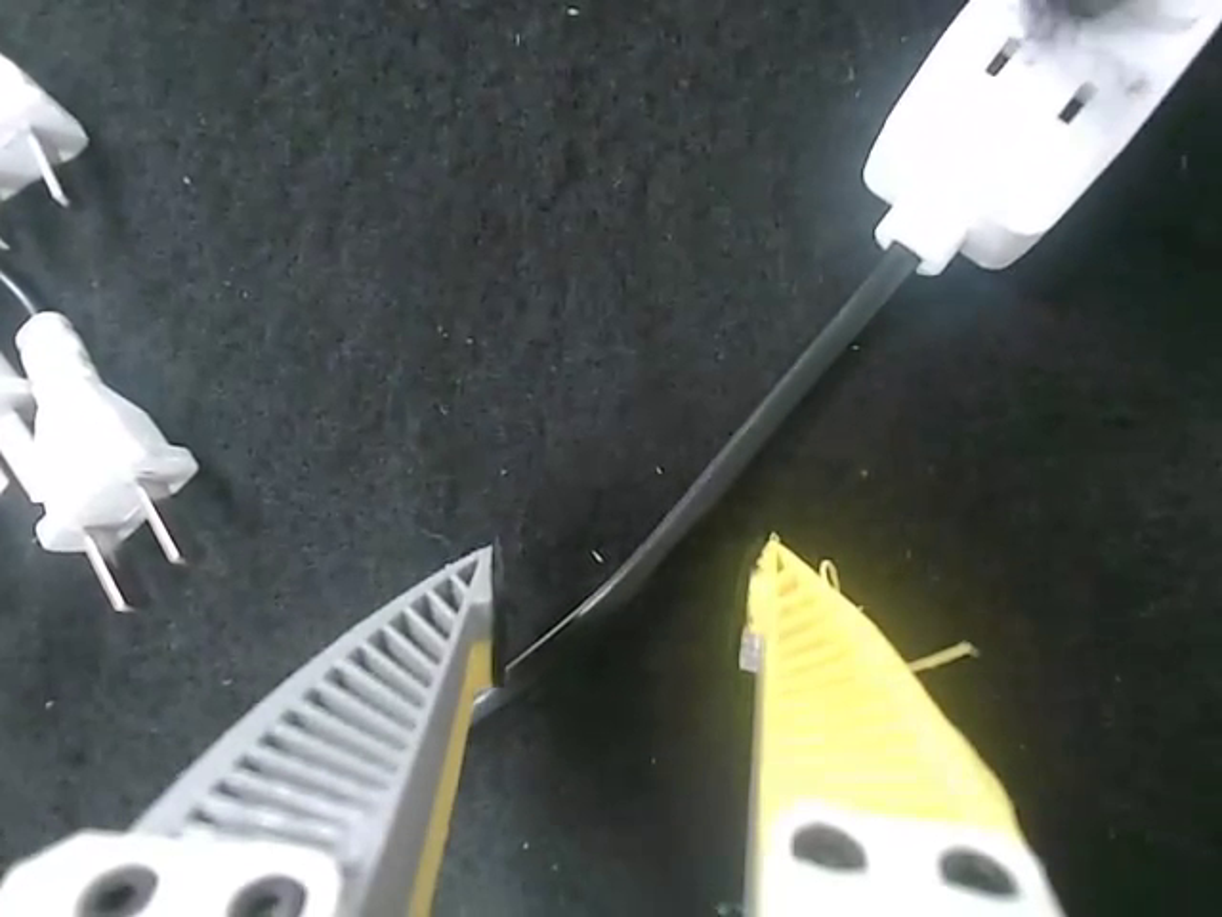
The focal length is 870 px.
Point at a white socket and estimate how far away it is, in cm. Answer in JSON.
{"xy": [1012, 125], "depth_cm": 12.3}
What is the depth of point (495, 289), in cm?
14.6
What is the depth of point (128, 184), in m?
0.156
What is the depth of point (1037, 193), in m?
0.122
